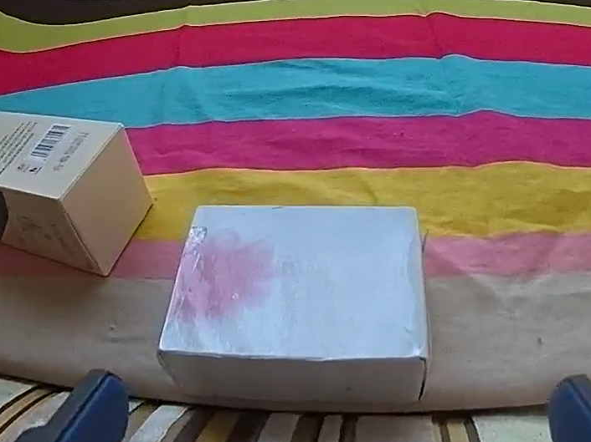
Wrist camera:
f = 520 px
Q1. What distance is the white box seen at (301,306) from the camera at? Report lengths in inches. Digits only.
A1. 6.6

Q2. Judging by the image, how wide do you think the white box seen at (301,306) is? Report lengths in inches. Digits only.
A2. 3.4

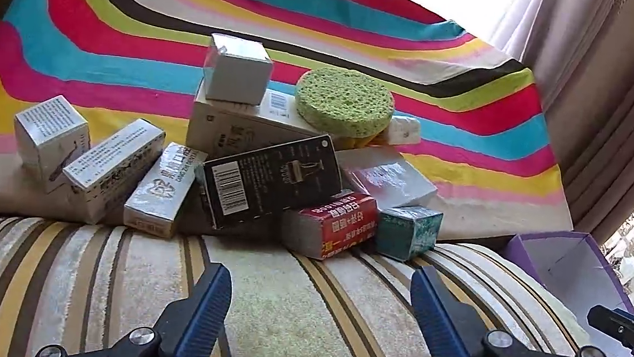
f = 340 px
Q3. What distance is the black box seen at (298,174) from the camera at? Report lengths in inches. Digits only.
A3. 8.2

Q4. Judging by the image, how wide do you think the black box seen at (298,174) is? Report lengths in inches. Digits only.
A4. 1.5

